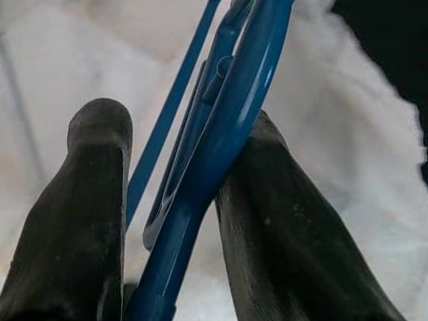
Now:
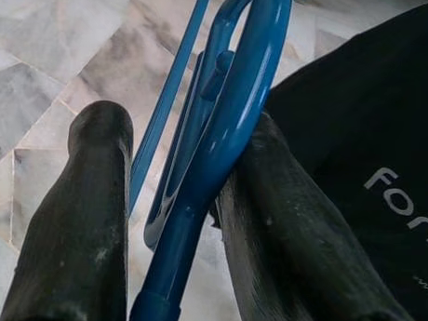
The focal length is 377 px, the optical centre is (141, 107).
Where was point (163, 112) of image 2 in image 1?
moved
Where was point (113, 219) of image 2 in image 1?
on the gripper
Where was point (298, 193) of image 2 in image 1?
on the gripper
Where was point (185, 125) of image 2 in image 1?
on the gripper
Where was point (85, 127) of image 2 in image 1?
on the gripper
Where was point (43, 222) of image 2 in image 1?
on the gripper
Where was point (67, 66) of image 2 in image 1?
out of view
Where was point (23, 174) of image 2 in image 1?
out of view
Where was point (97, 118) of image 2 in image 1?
on the gripper
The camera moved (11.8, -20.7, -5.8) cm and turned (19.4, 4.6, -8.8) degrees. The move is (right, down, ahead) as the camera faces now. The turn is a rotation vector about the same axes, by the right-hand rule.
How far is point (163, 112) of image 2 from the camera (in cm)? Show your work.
Match in image 1: it moved, so can't triangulate
Depth ≈ 18.9 cm
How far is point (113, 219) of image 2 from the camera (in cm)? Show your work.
Match in image 1: it moves with the camera, so can't triangulate
Depth ≈ 6.1 cm
